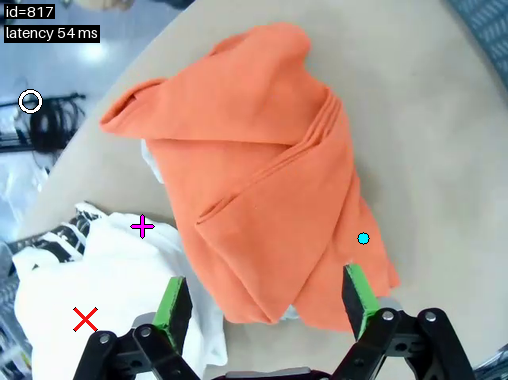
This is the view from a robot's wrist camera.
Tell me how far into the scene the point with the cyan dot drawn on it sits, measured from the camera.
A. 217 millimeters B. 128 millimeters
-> A
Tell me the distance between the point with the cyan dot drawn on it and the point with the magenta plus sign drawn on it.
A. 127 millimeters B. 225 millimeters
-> B
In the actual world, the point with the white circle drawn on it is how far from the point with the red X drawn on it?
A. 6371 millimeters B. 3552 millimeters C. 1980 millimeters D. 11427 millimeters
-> C
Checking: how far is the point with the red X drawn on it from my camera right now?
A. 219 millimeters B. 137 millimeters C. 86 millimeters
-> A
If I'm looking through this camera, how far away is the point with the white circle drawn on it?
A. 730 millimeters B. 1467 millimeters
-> B
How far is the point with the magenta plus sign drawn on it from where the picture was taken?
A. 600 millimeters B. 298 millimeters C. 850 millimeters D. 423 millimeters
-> B
